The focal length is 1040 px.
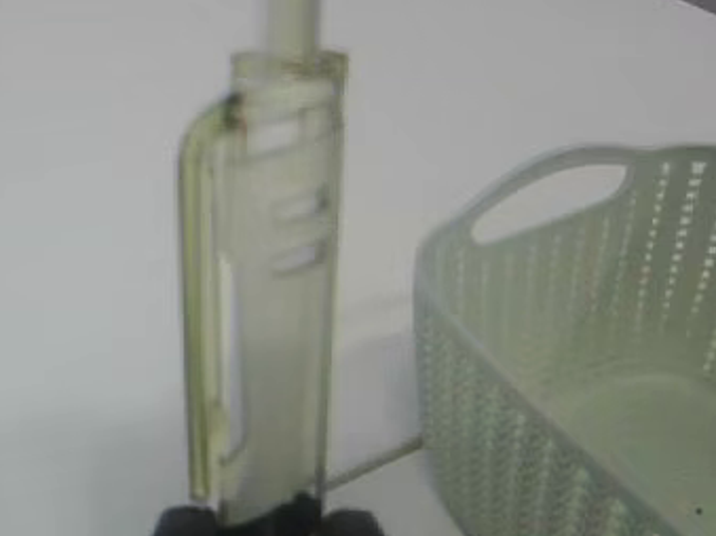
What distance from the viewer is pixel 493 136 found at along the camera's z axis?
57.3cm

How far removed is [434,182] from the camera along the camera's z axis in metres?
0.532

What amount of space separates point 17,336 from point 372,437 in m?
0.152

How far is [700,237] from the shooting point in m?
0.391

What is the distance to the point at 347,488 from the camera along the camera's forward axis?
0.361 meters

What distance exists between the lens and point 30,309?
0.429m

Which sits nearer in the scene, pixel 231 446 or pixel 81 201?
pixel 231 446

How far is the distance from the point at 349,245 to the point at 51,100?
21.4cm

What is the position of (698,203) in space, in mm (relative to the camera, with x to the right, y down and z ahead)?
(120, -22, 388)

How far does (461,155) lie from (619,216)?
0.589 ft

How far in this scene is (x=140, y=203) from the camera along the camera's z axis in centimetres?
49.9

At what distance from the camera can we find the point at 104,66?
0.618 metres

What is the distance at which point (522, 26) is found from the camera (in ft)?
2.280

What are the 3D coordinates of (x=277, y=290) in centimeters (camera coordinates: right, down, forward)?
(-0.7, 0.2, 9.2)

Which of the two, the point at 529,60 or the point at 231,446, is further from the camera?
the point at 529,60

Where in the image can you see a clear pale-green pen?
(265, 328)

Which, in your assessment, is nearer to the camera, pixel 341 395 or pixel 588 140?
pixel 341 395

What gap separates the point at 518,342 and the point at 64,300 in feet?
0.625
